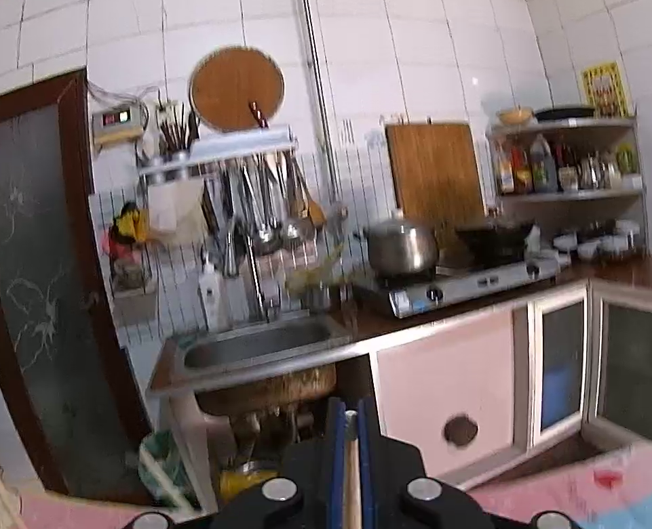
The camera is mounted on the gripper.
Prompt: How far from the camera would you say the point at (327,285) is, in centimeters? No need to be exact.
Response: It's roughly 160 cm from the lens.

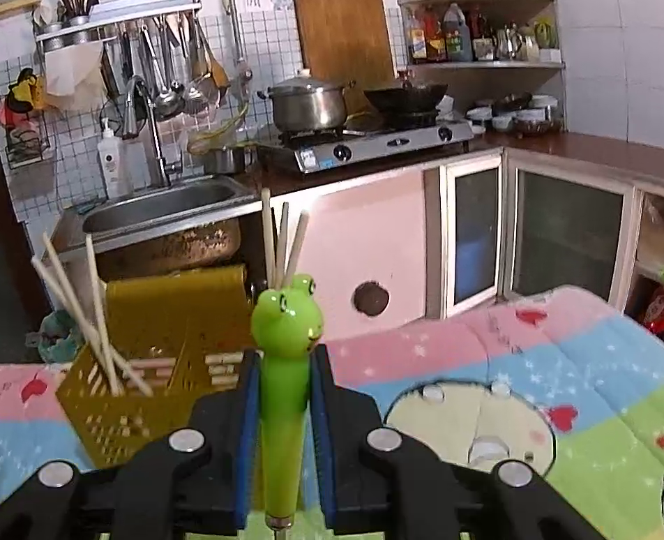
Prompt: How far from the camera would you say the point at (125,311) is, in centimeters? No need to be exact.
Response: It's roughly 29 cm from the lens.

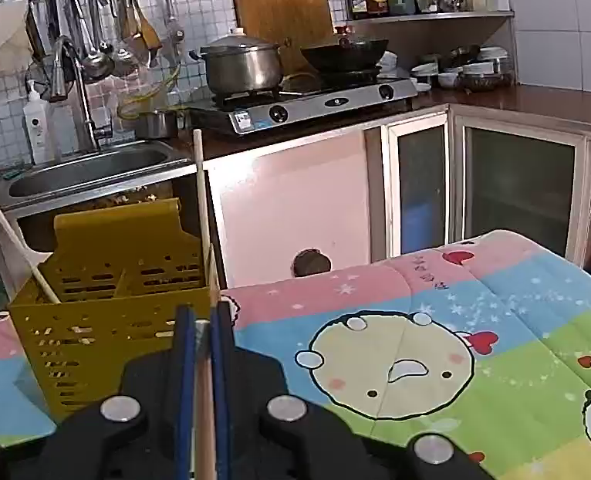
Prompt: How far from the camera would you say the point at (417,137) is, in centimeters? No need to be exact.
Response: It's roughly 156 cm from the lens.

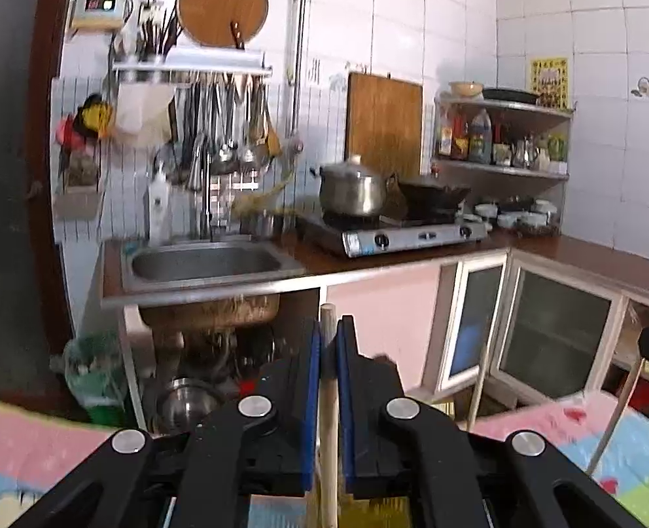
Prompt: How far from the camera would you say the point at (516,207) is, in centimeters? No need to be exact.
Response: It's roughly 201 cm from the lens.

